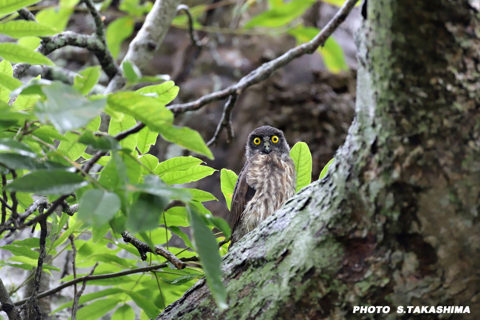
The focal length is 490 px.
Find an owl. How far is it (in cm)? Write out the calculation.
Pixel: (262, 181)
Edge pixels: (229, 247), (279, 130)
Span in pixels = sqrt((279 - 229)^2 + (247 - 130)^2) = 127 px
True span ≈ 24.0 cm
Distance from the camera = focal length * true span / span in pixels = 490 * 24.0 / 127 = 92.6 cm
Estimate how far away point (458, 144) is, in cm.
49.9
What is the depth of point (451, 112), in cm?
50.1
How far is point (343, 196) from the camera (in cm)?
52.5
